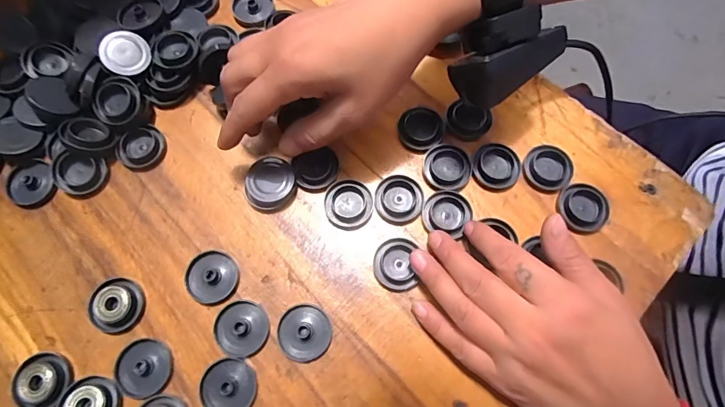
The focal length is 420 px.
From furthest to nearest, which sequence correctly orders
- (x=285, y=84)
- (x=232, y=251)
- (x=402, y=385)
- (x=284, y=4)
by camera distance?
(x=284, y=4) → (x=232, y=251) → (x=402, y=385) → (x=285, y=84)

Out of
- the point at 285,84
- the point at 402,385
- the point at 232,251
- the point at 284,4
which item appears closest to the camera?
the point at 285,84

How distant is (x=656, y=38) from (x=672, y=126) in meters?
0.59

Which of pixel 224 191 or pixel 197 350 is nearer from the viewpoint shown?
pixel 197 350

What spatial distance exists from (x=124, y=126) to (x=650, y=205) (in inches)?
14.46

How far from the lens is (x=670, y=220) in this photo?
0.28 meters

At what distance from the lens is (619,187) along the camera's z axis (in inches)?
11.39

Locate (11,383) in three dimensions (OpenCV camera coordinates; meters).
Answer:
(-0.211, 0.108, 0.252)

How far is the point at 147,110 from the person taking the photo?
1.005 feet

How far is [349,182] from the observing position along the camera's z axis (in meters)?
0.29

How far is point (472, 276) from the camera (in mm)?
234

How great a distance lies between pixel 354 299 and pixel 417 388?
65 mm

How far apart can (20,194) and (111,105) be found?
0.280ft

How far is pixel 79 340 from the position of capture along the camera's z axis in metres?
0.26

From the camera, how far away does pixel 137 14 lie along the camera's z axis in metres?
0.31

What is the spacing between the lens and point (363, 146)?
11.76 inches

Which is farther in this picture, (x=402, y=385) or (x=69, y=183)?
(x=69, y=183)

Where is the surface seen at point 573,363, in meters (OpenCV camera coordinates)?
(0.108, 0.082, 0.215)

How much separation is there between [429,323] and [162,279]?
0.565 ft

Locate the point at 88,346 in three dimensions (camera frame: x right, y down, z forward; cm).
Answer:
(-17.0, 8.9, 26.0)

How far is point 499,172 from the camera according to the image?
0.950ft

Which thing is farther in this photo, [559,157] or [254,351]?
[559,157]

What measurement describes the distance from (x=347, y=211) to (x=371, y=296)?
58 mm
